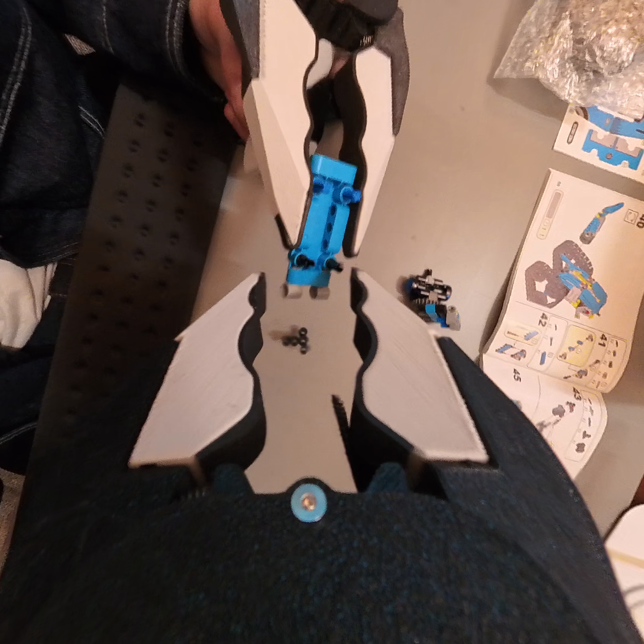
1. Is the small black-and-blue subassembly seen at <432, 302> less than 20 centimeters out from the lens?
No.
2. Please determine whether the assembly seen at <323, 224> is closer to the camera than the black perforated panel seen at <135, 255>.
Yes.
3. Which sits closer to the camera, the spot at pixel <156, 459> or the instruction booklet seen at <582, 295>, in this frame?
Between the spot at pixel <156, 459> and the instruction booklet seen at <582, 295>, the one more in the foreground is the spot at pixel <156, 459>.
